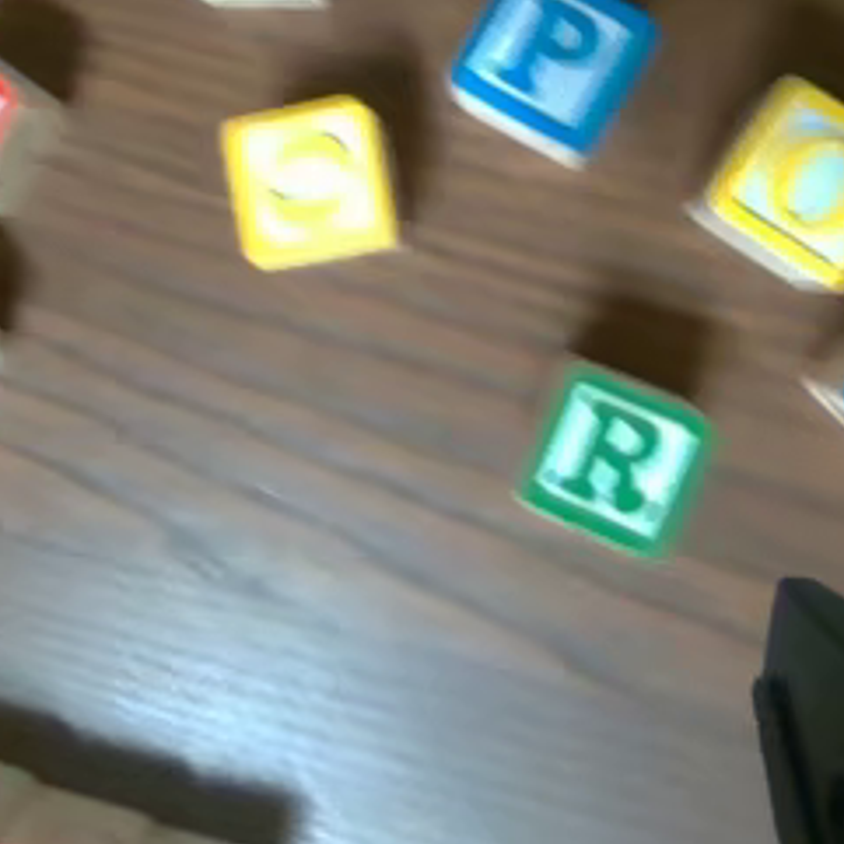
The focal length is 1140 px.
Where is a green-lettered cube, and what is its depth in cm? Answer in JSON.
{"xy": [625, 450], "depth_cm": 22.0}
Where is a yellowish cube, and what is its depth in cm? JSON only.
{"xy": [306, 152], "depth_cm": 22.9}
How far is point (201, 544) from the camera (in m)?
0.264
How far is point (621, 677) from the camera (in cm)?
25.0
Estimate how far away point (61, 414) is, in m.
0.269
